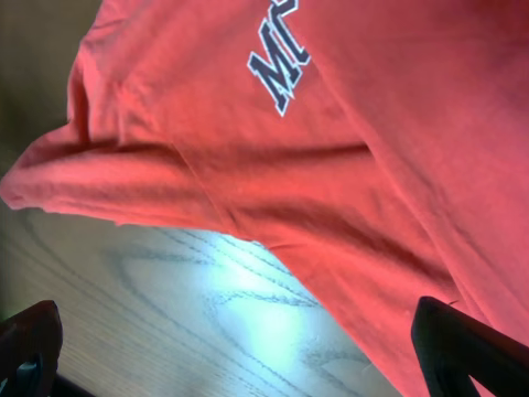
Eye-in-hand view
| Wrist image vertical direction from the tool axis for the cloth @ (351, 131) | Up |
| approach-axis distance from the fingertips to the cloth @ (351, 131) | 163 millimetres |
